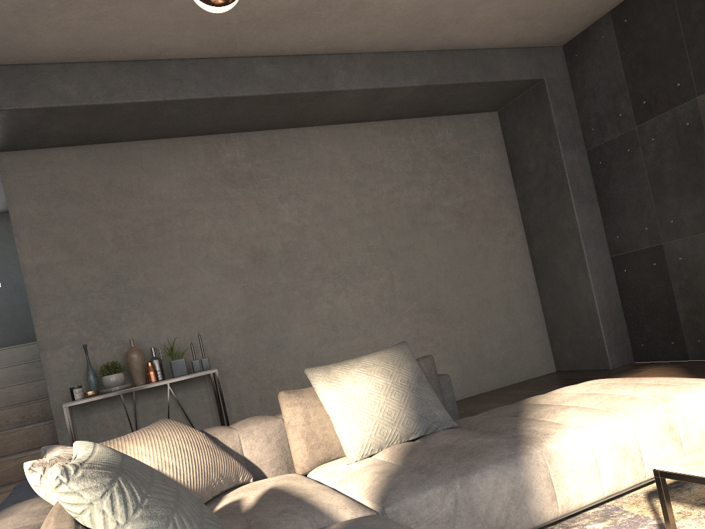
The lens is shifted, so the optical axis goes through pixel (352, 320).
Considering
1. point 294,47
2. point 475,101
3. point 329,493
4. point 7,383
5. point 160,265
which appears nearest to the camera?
point 329,493

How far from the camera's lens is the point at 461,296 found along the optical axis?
593cm

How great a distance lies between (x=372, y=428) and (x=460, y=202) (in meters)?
4.00

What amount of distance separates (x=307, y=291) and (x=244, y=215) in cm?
84

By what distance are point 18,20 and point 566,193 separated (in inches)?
177

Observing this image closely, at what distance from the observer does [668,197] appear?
5.03 m

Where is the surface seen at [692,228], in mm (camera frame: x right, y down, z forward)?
(2734, -738, 4883)

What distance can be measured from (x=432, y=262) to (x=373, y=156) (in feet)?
3.73

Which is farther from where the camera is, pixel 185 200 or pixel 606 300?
pixel 606 300

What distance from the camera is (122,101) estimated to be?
4.19m

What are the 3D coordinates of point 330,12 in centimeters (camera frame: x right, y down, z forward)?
(-15, -212, 419)

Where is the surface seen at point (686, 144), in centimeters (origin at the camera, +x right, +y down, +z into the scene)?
(263, -138, 479)

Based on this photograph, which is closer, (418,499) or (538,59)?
(418,499)

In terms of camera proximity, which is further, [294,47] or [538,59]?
[538,59]

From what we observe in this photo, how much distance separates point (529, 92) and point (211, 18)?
10.6 feet

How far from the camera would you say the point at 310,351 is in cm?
531

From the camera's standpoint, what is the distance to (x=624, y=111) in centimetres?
525

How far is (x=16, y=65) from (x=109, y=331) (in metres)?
1.93

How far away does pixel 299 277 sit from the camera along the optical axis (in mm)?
5330

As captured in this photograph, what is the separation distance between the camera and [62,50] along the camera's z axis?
3935 mm

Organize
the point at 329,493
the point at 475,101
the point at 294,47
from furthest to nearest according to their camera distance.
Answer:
the point at 475,101
the point at 294,47
the point at 329,493

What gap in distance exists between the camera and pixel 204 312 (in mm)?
4998

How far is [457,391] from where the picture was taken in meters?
5.81
